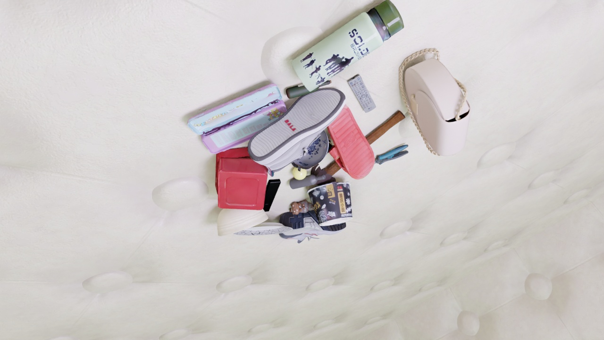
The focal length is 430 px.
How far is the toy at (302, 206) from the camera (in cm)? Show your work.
Edge pixels: (289, 209), (312, 205)
Actual size across the line of sight ≈ 7.6 cm
Apparent size = √((312 - 289)² + (209 - 205)²) = 23 px
Depth = focal length × actual size / apparent size = 430 × 7.6 / 23 = 142.1 cm
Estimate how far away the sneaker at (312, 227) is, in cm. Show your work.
Edge pixels: (283, 225), (345, 223)
Actual size across the line of sight ≈ 21.2 cm
Apparent size = √((345 - 283)² + (225 - 223)²) = 62 px
Depth = focal length × actual size / apparent size = 430 × 21.2 / 62 = 147.0 cm
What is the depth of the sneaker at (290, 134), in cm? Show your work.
Edge pixels: (257, 163), (341, 92)
Actual size across the line of sight ≈ 25.8 cm
Apparent size = √((341 - 257)² + (163 - 92)²) = 110 px
Depth = focal length × actual size / apparent size = 430 × 25.8 / 110 = 100.9 cm
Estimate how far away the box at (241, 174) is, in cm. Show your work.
Edge pixels: (242, 147), (242, 209)
Actual size across the line of sight ≈ 15.9 cm
Apparent size = 209 - 147 = 62 px
Depth = focal length × actual size / apparent size = 430 × 15.9 / 62 = 110.3 cm
